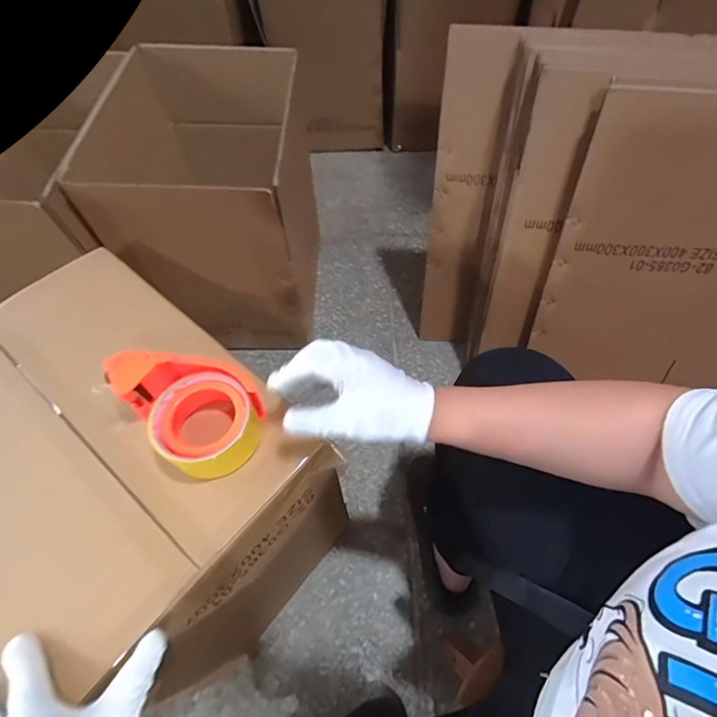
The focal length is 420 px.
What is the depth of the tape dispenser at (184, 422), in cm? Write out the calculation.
Endpoints: (109, 389), (260, 389)
Real span ~ 14.2 cm
Apparent span = 260 - 109 = 151 px
Depth = focal length * real span / apparent span = 420 * 14.2 / 151 = 39.5 cm
